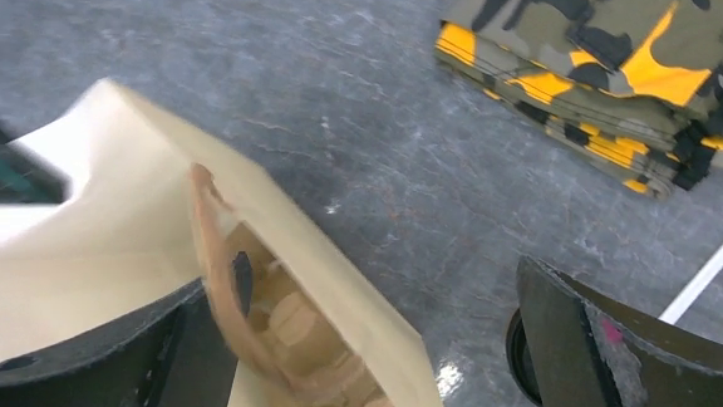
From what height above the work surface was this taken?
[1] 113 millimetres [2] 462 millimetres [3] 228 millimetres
2
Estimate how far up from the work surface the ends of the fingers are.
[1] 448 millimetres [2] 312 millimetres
2
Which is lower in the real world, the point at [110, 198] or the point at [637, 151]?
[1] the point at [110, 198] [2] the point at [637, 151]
2
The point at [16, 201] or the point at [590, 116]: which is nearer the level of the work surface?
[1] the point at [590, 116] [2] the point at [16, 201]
1
